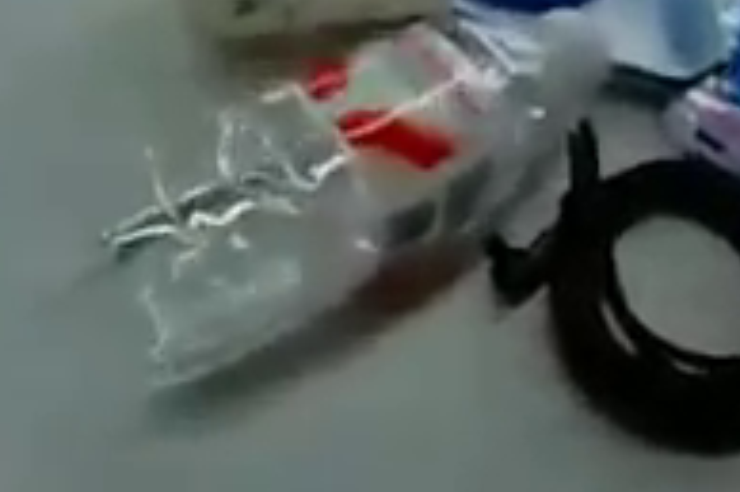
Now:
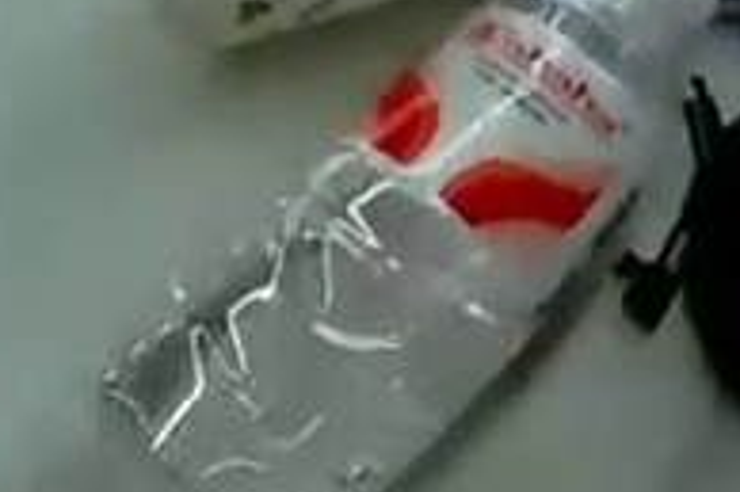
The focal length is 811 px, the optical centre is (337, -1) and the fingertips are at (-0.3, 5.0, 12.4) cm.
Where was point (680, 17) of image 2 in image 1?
[574, 72]
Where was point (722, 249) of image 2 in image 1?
[583, 266]
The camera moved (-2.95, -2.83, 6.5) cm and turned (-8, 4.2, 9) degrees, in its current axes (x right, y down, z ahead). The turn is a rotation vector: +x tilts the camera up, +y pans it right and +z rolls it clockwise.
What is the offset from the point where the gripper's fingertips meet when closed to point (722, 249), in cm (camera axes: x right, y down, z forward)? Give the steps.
Match in image 1: (583, 266)
Lens distortion: too large to triangulate
Depth by eye ≈ 17.5 cm
Right of the camera ≈ 9.4 cm
Down from the camera ≈ 6.1 cm
Offset = (right, down, depth) - fingertips = (9.4, 6.1, 17.5) - (-0.3, 5.0, 12.4) = (9.7, 1.1, 5.1) cm
Between the fingers? no
